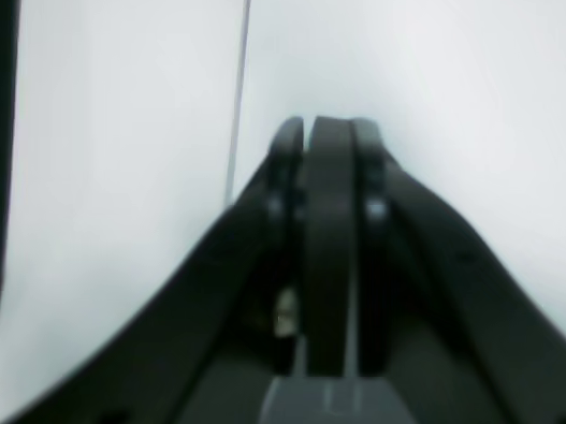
Pixel 248,45 is at a depth of 7.2 in.
The depth of pixel 524,206 is 6.7 in.
From the camera's viewpoint, the farther of pixel 206,292 and pixel 222,152 is pixel 222,152.
